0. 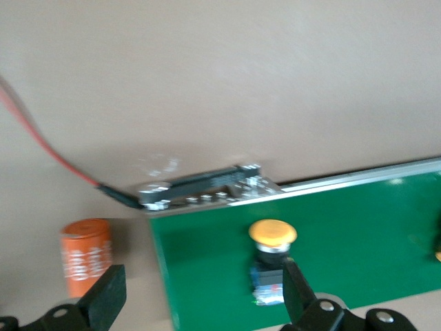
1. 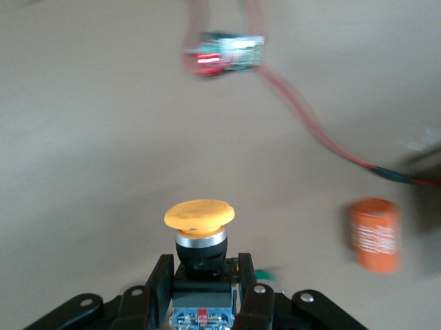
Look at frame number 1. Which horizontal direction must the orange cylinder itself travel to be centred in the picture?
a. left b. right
a. left
